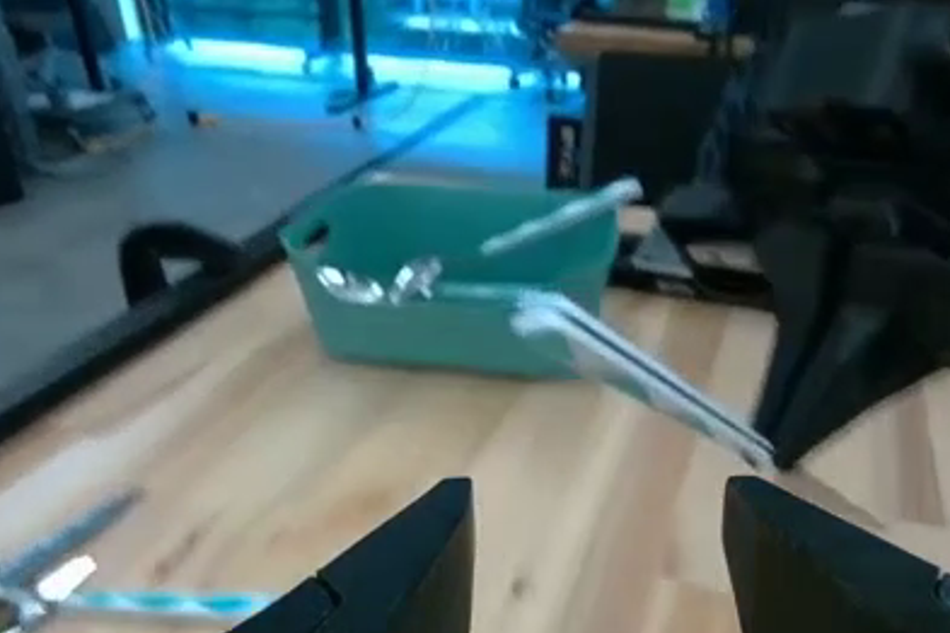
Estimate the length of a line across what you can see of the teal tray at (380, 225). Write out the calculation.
Real size ≈ 18.9 cm
Edges: (296, 272), (605, 287)
Size in pixels = √((605 − 296)² + (287 − 272)²) = 309 px
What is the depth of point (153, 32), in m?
4.558
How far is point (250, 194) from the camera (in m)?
3.140
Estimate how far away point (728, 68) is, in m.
1.576
